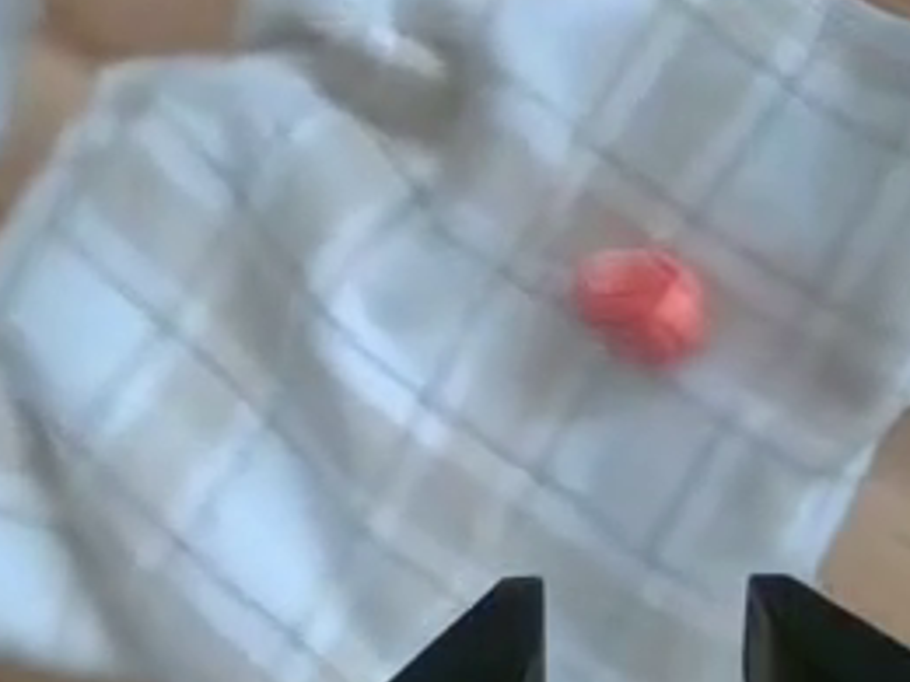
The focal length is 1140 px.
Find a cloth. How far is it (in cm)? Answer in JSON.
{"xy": [299, 424], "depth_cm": 28.7}
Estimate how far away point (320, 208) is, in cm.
27.4
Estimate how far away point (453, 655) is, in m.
0.09
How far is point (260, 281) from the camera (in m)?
0.28
